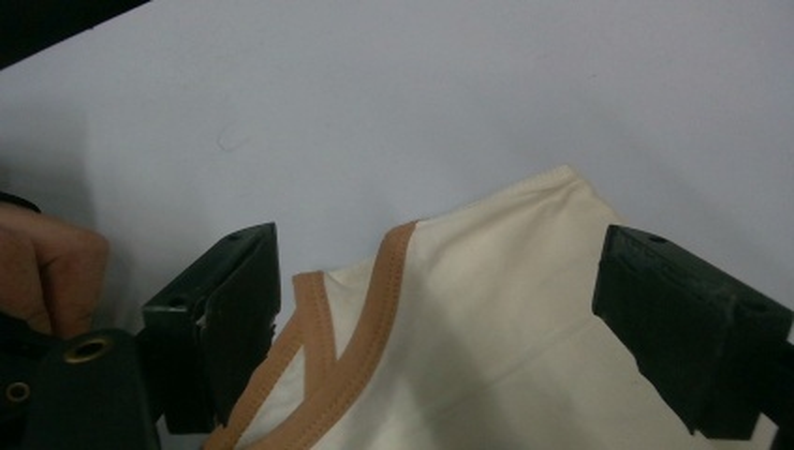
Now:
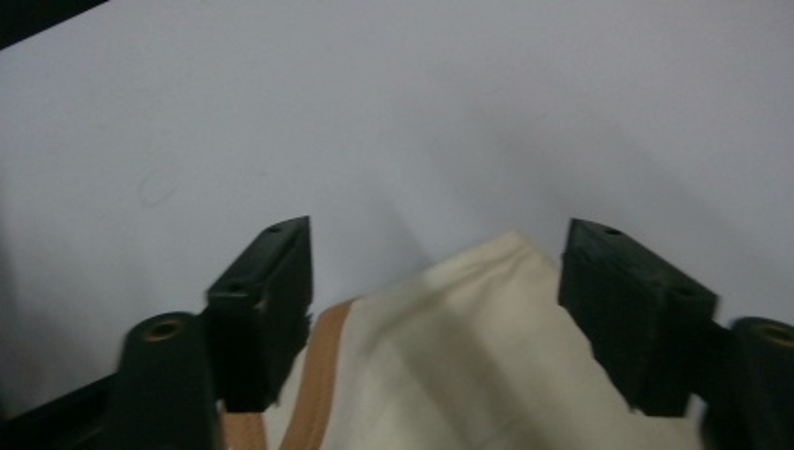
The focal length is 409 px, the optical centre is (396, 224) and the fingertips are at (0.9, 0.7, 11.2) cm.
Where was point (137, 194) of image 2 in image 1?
[216, 140]
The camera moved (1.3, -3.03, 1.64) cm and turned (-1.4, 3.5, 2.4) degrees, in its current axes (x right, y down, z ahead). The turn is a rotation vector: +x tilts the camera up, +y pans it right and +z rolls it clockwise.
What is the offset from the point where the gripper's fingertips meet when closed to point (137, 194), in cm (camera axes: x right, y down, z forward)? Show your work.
Match in image 1: (216, 140)
Lens distortion: small
Without the rotation = (216, 140) rotated by (1.4, -3.5, -2.4) degrees = (181, 135)
Disparity in y = 135 - 194 = -59 px
Pixels from centre = 135 - 224 = -89 px
Depth = (focal length × move down - pixels from centre × move ahead) / disparity = (409 × (-3.03) - (-89) × 1.64) / (-59) = (-1239.27 - (-145.96)) / (-59) = -1093.31 / (-59) = 18.5 cm
Right of the camera = (x - centre x) × depth / focal length = (137 - 396) × 18.5 / 409 = -11.7 cm
Down from the camera = (y - centre y) × depth / focal length = (194 - 224) × 18.5 / 409 = -1.4 cm
From the fingertips = (right, down, depth) - fingertips = (-11.7, -1.4, 18.5) - (0.9, 0.7, 11.2) = (-12.6, -2.1, 7.3) cm
Would closing now pinch that exact spot? no
